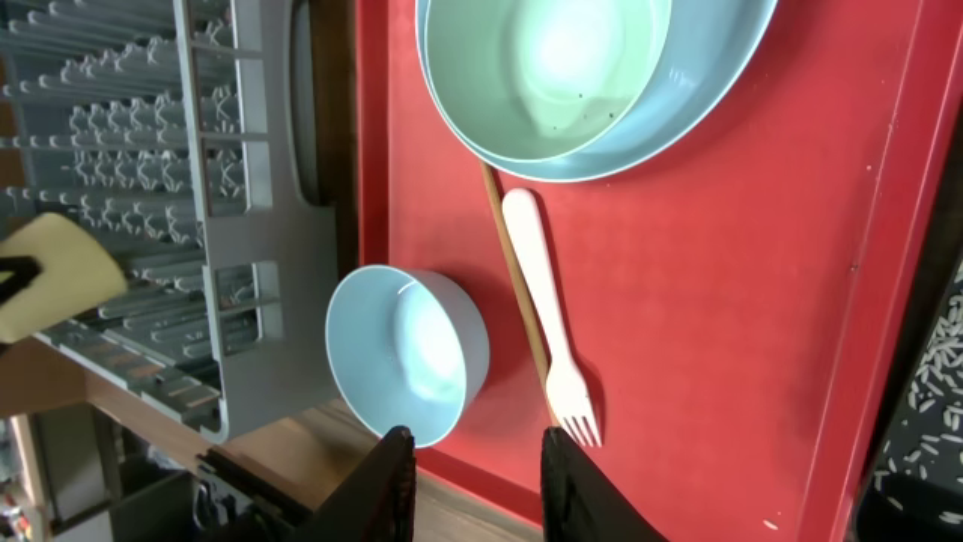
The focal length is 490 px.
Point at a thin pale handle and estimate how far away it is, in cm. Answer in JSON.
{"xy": [519, 208], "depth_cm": 28.2}
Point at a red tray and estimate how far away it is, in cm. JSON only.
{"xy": [738, 250], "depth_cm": 22.9}
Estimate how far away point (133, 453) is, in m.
2.26
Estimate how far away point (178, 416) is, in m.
0.38
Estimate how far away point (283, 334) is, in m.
0.36
